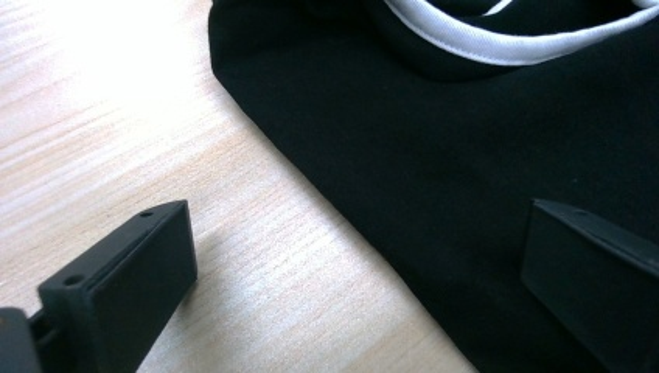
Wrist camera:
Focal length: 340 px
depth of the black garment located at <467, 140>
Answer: 101 mm
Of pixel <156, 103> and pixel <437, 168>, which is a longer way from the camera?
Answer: pixel <156, 103>
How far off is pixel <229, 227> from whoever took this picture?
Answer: 110 mm
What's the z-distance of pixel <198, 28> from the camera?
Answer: 153 mm
